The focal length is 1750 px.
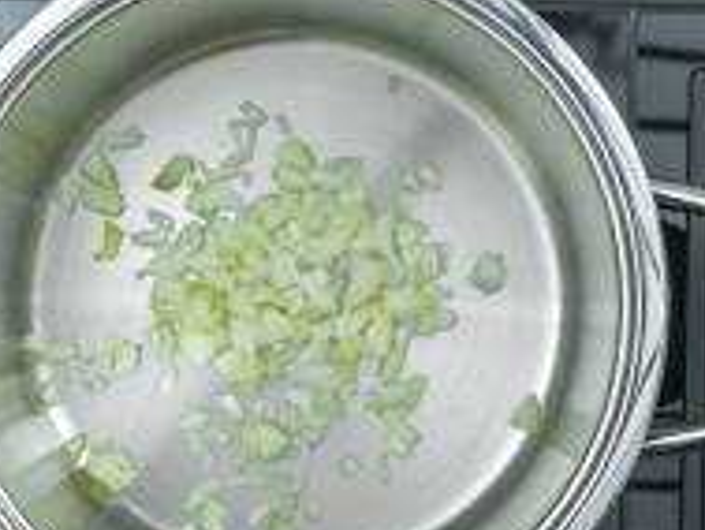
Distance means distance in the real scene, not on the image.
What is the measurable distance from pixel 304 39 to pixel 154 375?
0.63 ft

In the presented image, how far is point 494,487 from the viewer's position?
91 cm

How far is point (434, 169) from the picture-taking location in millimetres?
924

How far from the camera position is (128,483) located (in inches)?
35.5

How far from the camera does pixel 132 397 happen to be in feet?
2.98

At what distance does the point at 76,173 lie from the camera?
91cm

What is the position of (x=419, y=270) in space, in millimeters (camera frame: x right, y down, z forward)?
(35, 3, 900)

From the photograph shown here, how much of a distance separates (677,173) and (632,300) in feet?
0.28

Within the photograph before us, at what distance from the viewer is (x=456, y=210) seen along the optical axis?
3.03 feet

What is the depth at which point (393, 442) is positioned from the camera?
0.90 metres

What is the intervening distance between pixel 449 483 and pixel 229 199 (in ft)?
0.62

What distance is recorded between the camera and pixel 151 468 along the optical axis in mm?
907

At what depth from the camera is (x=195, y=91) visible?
917mm

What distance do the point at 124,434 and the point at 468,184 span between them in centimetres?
22

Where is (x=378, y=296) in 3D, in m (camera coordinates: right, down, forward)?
(0.01, 0.02, 0.89)

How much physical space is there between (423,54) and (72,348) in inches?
9.3

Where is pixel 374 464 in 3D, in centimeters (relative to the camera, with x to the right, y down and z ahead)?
(1, 10, 91)

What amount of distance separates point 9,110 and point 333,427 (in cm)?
23
